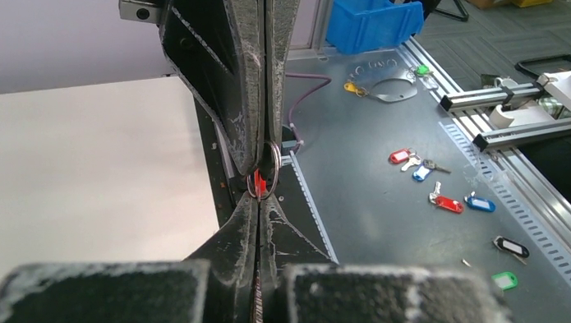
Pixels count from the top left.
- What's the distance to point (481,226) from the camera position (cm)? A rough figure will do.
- 61 centimeters.
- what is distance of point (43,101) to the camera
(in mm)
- It's 690 millimeters away.
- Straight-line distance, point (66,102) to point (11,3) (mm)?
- Roughly 202 millimeters.
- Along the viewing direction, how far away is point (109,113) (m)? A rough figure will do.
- I'd estimate 0.69 meters.
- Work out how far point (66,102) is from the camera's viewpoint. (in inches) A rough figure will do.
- I'd estimate 27 inches.
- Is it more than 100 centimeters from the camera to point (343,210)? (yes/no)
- no
